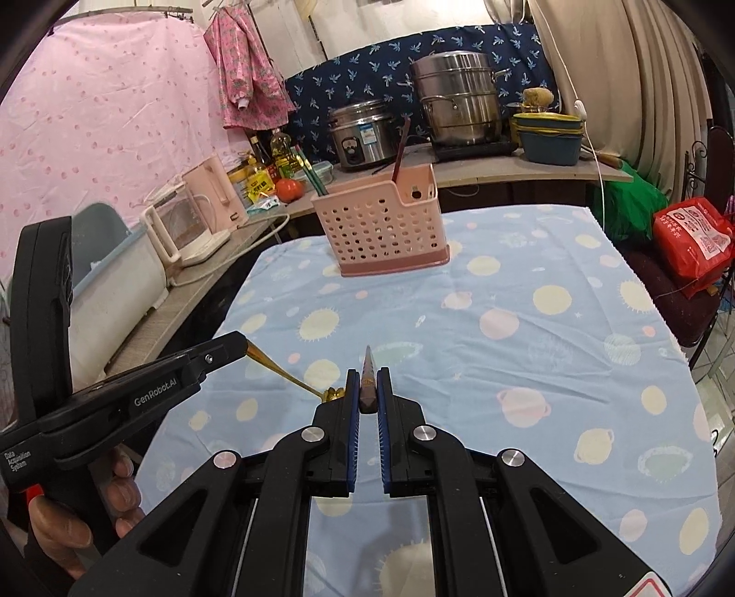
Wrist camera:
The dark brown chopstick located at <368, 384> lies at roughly 12.0cm from the camera.
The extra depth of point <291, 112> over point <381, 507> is 87.9cm.
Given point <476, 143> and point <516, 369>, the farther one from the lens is point <476, 143>.
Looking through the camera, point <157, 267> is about 51.0cm away.
